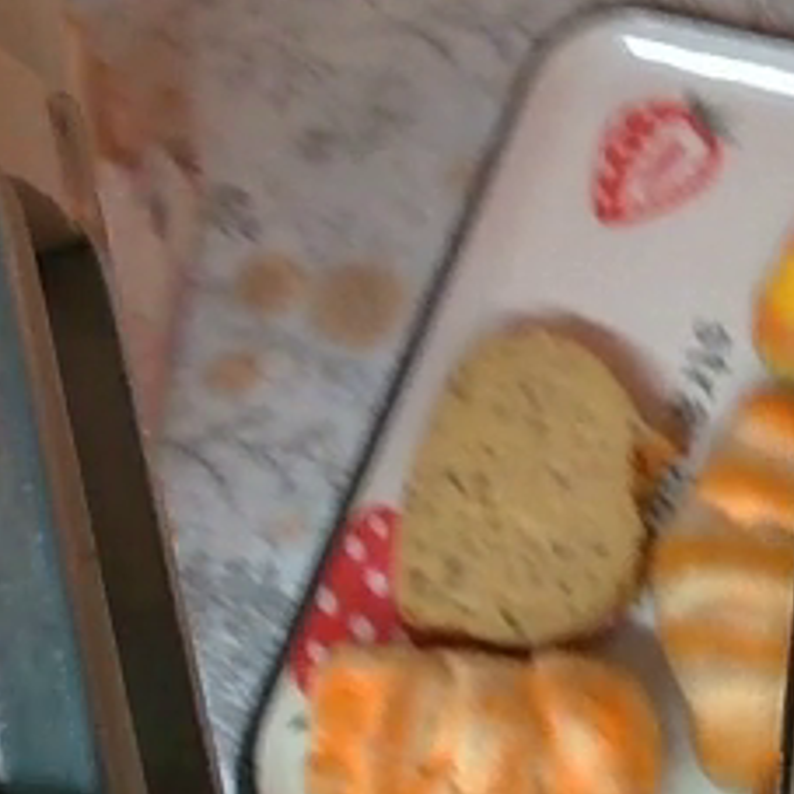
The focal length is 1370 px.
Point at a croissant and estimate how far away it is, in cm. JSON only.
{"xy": [438, 746], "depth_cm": 41.0}
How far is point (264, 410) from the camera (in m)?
0.519
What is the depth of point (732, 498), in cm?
44.1
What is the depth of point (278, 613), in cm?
48.3
